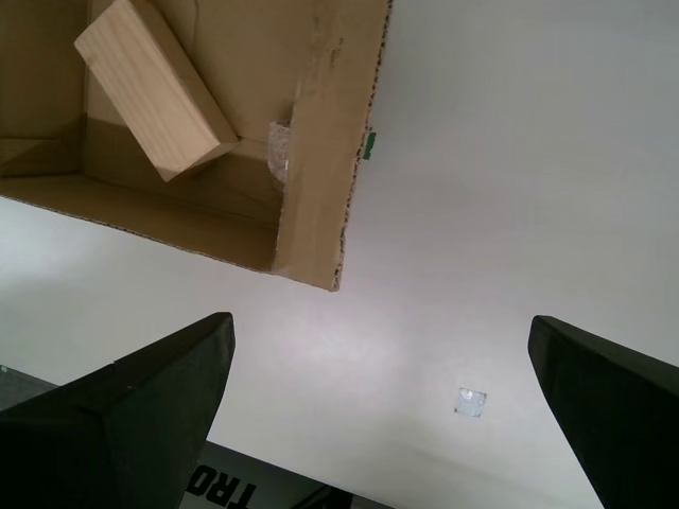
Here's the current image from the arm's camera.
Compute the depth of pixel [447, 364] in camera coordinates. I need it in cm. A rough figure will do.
~37 cm
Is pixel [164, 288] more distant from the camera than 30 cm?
Yes
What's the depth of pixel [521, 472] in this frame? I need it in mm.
~379 mm
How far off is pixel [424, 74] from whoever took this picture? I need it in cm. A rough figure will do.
~32 cm
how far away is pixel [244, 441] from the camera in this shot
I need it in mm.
~429 mm
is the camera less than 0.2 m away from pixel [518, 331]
No
